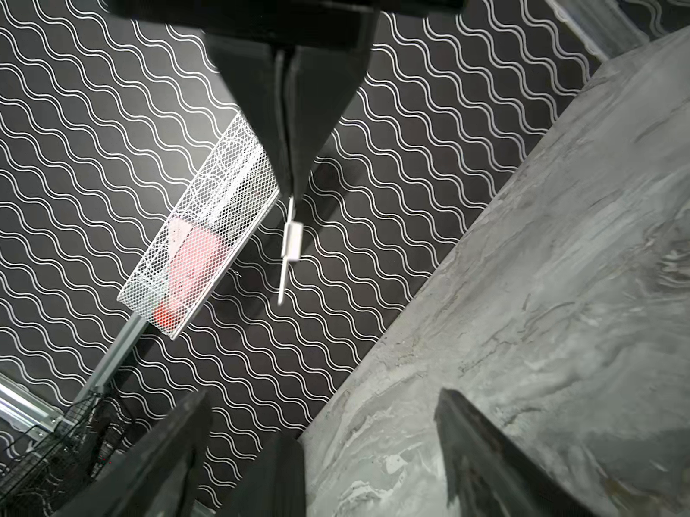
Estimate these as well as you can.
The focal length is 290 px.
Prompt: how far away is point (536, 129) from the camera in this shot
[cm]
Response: It's about 52.6 cm away.

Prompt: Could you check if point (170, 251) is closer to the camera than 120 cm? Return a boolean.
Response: True

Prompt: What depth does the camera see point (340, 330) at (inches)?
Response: 22.8 in or so.

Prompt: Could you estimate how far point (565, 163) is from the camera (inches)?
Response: That's 17.1 in.

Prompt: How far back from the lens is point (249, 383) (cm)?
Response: Estimated at 60.7 cm.

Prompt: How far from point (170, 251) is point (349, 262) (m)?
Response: ~0.316 m

